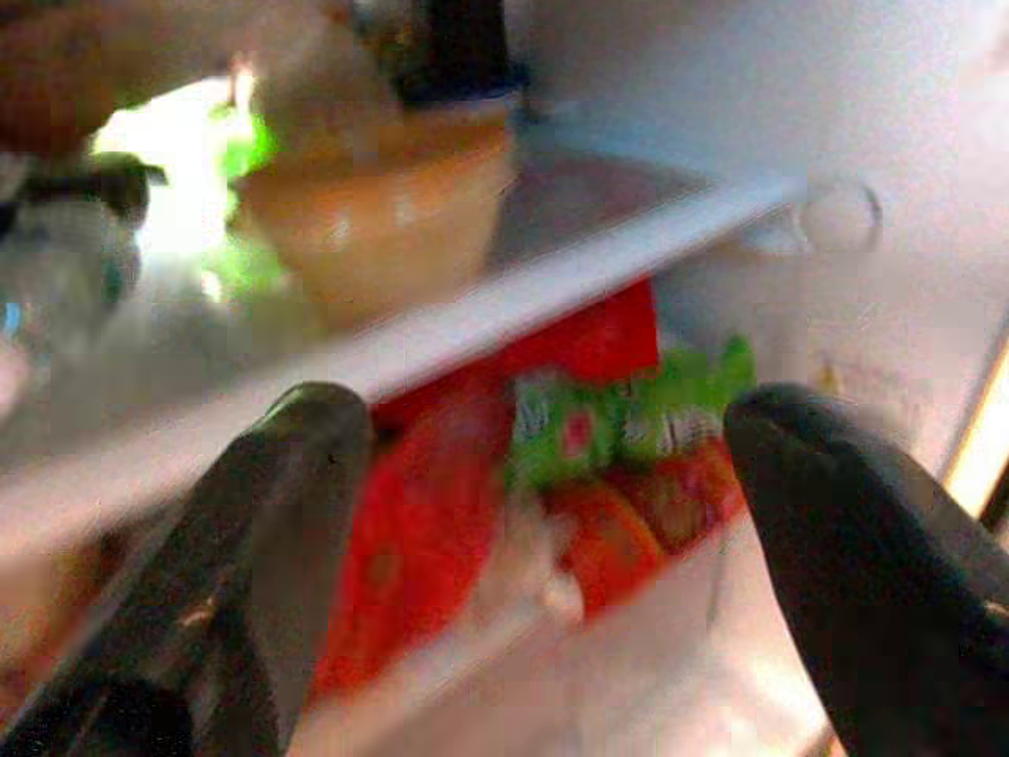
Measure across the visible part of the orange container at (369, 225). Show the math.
Real size ≈ 10.0 cm
Edges: (275, 248), (505, 193)
Apparent size = sqrt((505 - 275)^2 + (248 - 193)^2) = 236 px
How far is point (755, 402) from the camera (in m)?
0.092
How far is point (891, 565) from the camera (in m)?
0.063
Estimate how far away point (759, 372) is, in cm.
42.5
